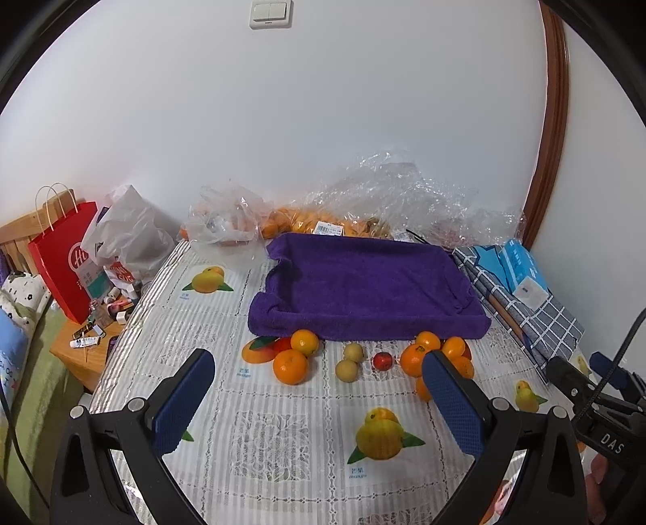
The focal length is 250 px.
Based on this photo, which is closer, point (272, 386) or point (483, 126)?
point (272, 386)

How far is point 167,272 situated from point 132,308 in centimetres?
24.5

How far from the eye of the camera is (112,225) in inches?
14.94

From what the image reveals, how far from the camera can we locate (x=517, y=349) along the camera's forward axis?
0.32 metres

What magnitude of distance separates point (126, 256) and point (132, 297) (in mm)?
118

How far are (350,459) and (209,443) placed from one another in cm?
14.4

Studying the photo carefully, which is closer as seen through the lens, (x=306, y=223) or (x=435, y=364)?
(x=435, y=364)

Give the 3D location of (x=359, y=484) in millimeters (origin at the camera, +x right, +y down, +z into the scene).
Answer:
(39, 197, 179)

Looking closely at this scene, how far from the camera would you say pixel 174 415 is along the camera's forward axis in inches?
2.59

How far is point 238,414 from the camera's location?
230 millimetres

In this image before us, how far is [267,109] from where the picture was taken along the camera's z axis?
1.452ft

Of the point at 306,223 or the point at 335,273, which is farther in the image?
the point at 306,223

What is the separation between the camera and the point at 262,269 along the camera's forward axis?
0.43 meters

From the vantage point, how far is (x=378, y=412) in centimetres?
24.6

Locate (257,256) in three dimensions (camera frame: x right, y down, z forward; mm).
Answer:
(-117, -46, 458)

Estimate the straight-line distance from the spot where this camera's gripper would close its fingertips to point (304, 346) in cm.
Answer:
16.1

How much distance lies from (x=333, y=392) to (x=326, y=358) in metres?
0.05

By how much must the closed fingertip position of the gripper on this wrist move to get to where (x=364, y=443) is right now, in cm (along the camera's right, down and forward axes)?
(4.7, 13.3, 8.4)

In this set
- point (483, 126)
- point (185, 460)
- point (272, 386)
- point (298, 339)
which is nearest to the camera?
point (185, 460)

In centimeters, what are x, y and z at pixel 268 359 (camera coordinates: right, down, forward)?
(-6.3, 9.7, 29.1)

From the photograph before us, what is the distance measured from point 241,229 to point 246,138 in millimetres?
259

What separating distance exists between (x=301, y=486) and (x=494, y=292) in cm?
42.1

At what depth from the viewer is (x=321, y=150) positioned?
50.6 cm

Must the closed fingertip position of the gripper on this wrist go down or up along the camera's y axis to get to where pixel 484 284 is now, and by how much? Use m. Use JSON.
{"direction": "up", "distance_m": 0.027}

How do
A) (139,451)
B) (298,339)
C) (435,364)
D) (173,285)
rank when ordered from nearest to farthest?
1. (139,451)
2. (435,364)
3. (298,339)
4. (173,285)

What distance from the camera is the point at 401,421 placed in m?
0.24

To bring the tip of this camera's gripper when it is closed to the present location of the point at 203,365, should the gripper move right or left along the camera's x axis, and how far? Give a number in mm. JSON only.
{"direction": "left", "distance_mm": 50}
